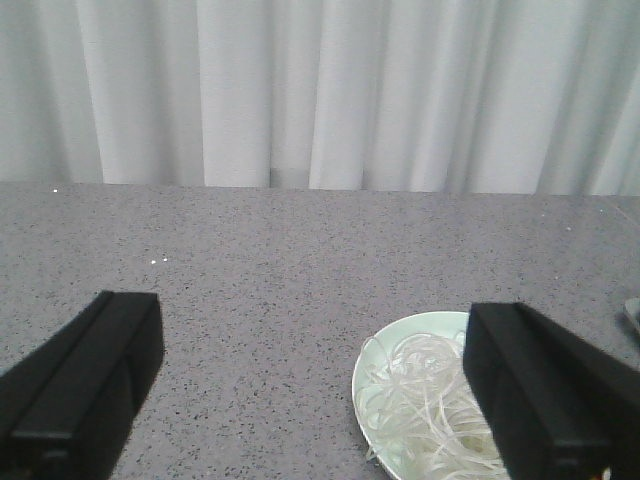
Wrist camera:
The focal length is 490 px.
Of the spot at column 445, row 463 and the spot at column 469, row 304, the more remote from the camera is the spot at column 469, row 304.
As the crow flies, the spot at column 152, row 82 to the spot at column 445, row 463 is 0.544 meters.
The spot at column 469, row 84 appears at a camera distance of 0.651 meters.
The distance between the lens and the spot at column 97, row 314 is 0.094 meters.
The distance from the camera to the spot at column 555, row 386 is 0.080 meters.
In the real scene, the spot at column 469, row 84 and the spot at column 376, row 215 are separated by 0.216 meters, point to point.
